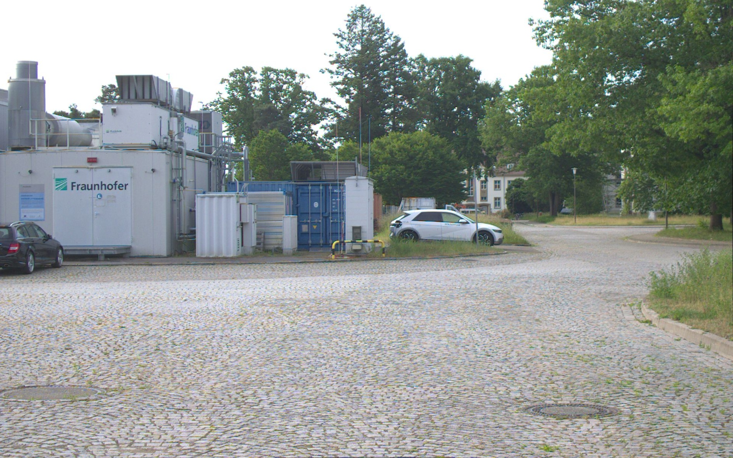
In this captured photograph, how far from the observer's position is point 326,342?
1592 centimetres

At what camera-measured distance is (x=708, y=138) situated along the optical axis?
182 feet

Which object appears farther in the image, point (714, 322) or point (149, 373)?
point (714, 322)

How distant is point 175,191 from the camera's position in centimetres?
4273

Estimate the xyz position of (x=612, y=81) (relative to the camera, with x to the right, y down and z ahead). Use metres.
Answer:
(11.85, -6.77, 62.37)

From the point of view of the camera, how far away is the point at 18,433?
29.5 ft

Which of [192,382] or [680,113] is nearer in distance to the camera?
[192,382]

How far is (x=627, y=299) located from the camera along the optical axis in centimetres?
2535

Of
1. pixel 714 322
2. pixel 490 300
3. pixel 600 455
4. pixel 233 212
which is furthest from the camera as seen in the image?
pixel 233 212

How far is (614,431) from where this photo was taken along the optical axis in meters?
9.52

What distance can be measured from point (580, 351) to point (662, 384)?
279cm

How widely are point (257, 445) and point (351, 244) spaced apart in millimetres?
39560

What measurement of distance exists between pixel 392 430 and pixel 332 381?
2811mm

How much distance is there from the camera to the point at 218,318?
18.9m

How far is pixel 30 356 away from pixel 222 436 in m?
5.54

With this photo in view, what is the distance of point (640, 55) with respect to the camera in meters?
62.5

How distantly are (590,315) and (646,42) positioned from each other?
45.8m

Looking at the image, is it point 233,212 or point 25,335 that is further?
point 233,212

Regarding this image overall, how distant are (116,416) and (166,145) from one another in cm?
3375

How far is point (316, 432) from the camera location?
9.31 meters

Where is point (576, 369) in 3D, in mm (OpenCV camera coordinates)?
(2130, 1443, 13104)

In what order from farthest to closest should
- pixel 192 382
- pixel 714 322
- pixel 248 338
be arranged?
pixel 714 322
pixel 248 338
pixel 192 382

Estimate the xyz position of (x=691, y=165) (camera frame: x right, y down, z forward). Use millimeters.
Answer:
(19707, -3530, 78773)
